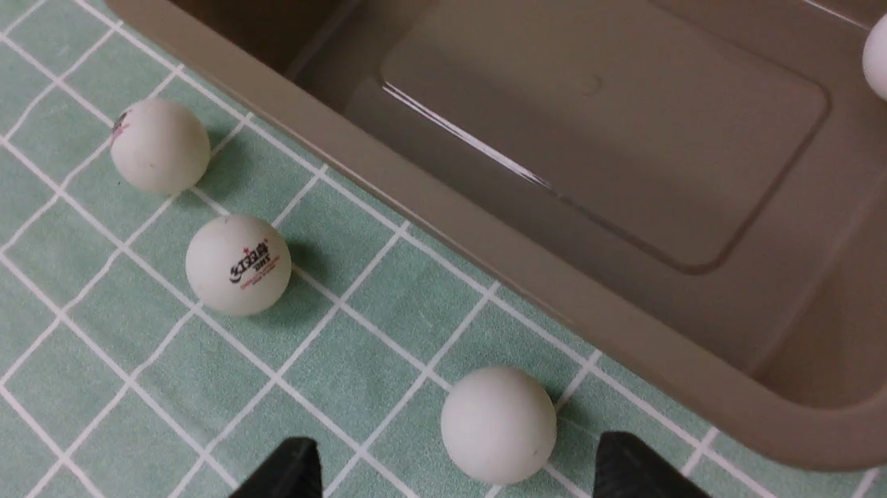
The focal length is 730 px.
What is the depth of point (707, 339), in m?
0.267
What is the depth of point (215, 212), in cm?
32.3
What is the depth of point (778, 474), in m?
0.251
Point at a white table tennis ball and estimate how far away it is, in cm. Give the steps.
Position in the image: (498, 419)
Edge pixels: (498, 367), (498, 483)
Span in the image = 483 − 367 = 116 px
Physical span ≈ 3.9 cm
Distance = focal length × physical span / span in the image = 730 × 3.9 / 116 = 24.5 cm
